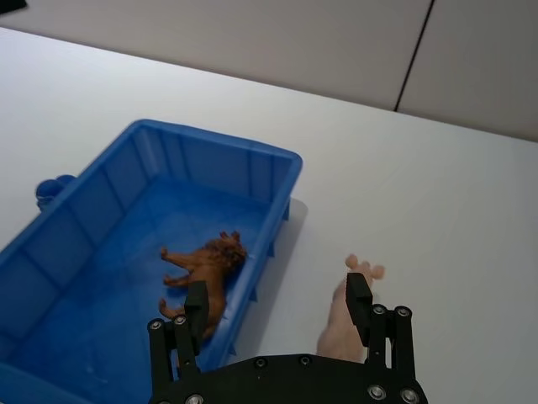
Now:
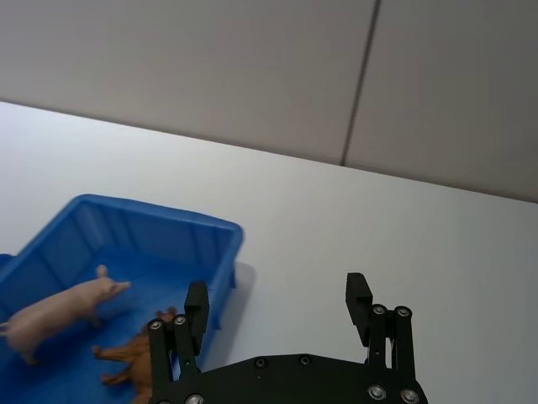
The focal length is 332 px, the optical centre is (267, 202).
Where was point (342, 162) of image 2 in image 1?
[395, 109]
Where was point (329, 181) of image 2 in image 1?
[382, 127]
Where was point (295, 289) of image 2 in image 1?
[347, 226]
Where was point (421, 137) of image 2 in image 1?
[489, 82]
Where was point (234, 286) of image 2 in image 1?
[287, 218]
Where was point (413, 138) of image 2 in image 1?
[479, 83]
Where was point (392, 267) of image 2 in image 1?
[447, 212]
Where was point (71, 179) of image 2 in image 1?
[123, 113]
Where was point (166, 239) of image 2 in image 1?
[221, 168]
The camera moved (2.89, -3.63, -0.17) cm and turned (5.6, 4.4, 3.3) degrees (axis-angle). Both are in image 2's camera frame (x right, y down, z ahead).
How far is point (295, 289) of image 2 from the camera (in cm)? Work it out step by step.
In image 1: (347, 226)
Lens distortion: small
Corrected for the turn = (347, 226) rotated by (-5.6, -4.4, -3.3) degrees = (323, 254)
Disparity in y = 254 − 289 = -35 px
Pixels from centre = 254 − 202 = 52 px
Depth = (focal length × move down − pixels from centre × move ahead) ÷ disparity = (332 × (-3.63) − 52 × (-0.17)) ÷ (-35) = (-1205.16 − (-8.84)) ÷ (-35) = -1196.32 ÷ (-35) = 34.2 cm
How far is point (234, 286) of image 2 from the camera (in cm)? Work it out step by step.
In image 1: (287, 218)
Lens distortion: small
Corrected for the turn = (287, 218) rotated by (-5.6, -4.4, -3.3) degrees = (263, 250)
Disparity in y = 250 − 286 = -36 px
Pixels from centre = 250 − 202 = 48 px
Depth = (focal length × move down − pixels from centre × move ahead) ÷ disparity = (332 × (-3.63) − 48 × (-0.17)) ÷ (-36) = (-1205.16 − (-8.16)) ÷ (-36) = -1197 ÷ (-36) = 33.2 cm
